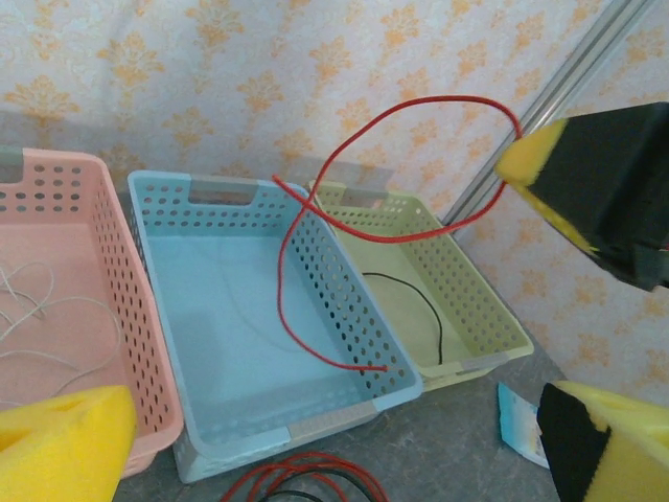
(1) Who's closer to the camera, the surface at x=232, y=287 or the surface at x=583, y=192?
Solution: surface at x=583, y=192
(2) Looking at this photo, is the surface at x=110, y=438 farther from the camera than the surface at x=130, y=309?
Solution: no
(3) From this vantage point, how far off is the surface at x=123, y=461? In m, please. Digits only.
Solution: 0.09
(4) Less than 0.2 m between the lens and the surface at x=169, y=238?
Solution: no
